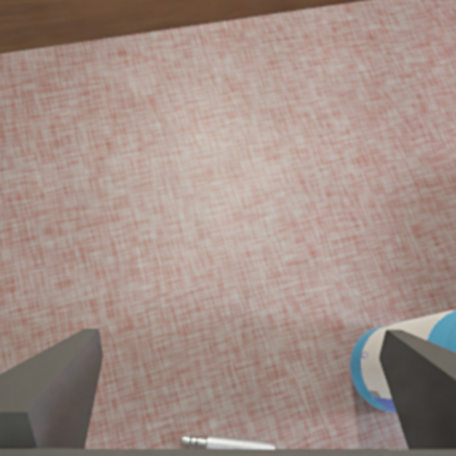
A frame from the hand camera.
How far does the surface at (41, 293) sit to either side of the jaws? Round it.
11 cm to the left.
Forward gap along the tool axis between gripper tips and the plug? Round it.
About 6 cm.
How far to the left or right of where the gripper is pointing is the surface at (80, 204)? Round it.
9 cm to the left.
